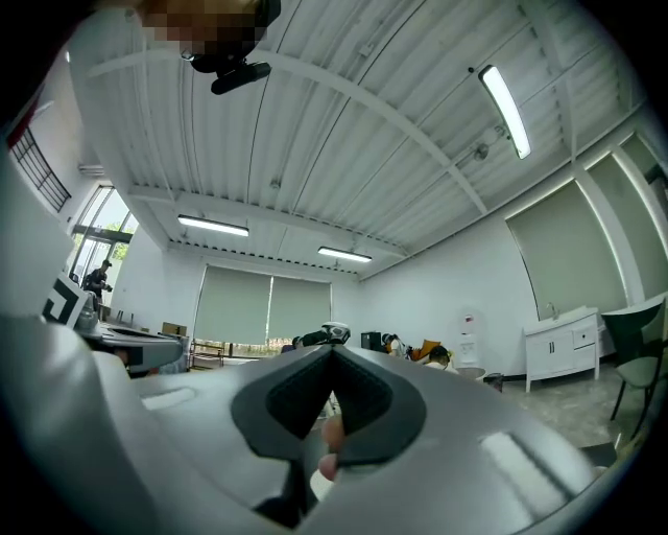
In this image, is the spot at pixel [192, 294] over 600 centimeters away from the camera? no
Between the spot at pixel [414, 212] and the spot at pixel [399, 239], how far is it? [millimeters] 833 millimeters
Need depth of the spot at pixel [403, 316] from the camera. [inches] 133.3 inches
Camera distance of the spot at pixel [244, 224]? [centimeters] 253.1 centimeters
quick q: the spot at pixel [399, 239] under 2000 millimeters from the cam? no
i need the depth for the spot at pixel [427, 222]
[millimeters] 2590 millimeters
